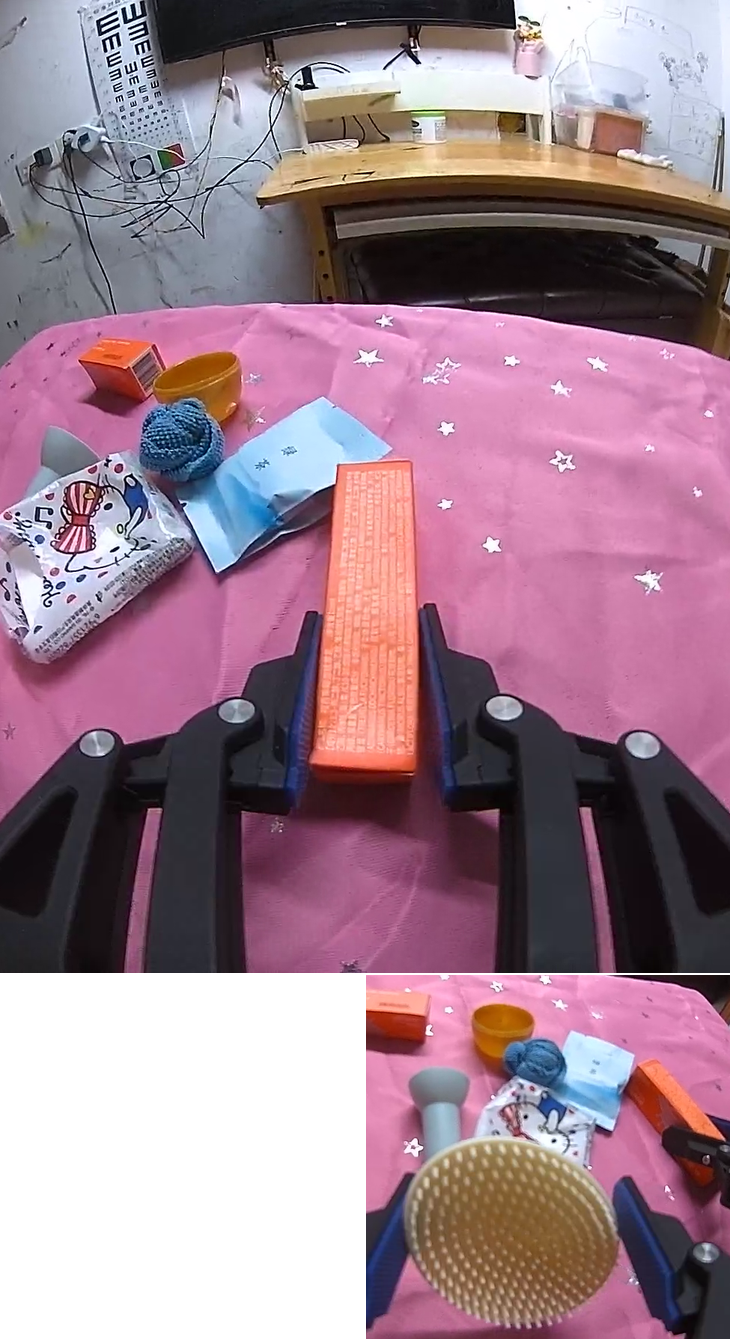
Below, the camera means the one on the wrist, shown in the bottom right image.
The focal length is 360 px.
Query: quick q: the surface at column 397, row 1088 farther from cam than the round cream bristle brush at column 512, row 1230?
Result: Yes.
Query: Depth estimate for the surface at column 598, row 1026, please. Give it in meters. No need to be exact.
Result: 0.28 meters.
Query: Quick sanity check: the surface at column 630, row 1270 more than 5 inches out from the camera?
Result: Yes.
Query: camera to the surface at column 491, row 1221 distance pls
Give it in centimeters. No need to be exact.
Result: 10 centimeters.
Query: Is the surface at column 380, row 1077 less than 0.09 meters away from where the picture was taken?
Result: No.
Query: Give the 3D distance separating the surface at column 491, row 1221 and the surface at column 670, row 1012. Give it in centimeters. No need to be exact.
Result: 32 centimeters.
